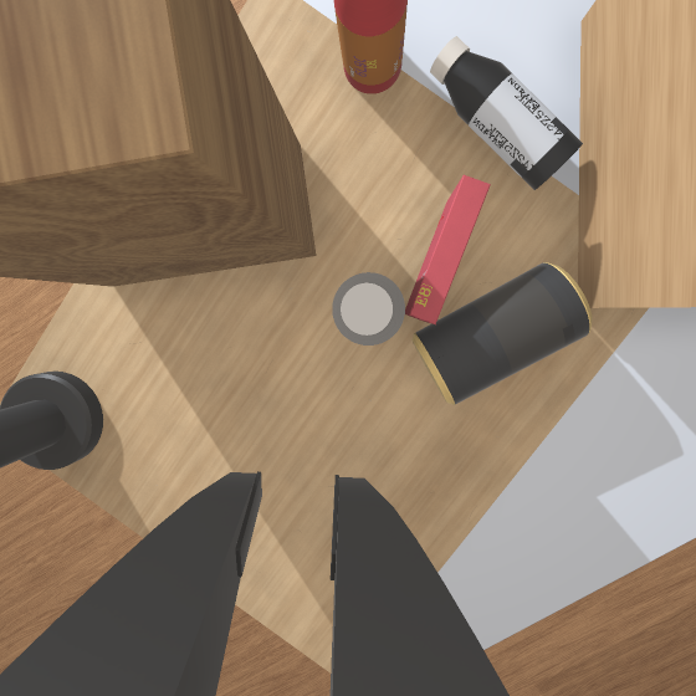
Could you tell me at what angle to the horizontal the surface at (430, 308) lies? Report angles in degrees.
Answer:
roughly 0°
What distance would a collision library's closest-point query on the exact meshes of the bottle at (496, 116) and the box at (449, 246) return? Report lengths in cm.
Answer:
roughly 4 cm
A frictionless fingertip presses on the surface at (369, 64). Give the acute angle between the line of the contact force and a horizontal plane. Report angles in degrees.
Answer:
roughly 0°
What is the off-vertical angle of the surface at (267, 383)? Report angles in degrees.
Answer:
roughly 90°
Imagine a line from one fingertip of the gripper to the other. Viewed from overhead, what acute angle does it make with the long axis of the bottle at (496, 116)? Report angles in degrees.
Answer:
roughly 41°
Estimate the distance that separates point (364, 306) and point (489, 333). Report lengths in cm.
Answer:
roughly 12 cm
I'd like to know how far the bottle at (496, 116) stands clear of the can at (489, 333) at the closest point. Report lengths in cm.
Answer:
roughly 6 cm
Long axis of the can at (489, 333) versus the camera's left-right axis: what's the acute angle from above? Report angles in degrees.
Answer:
roughly 29°
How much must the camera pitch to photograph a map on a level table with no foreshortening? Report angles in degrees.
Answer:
roughly 7°
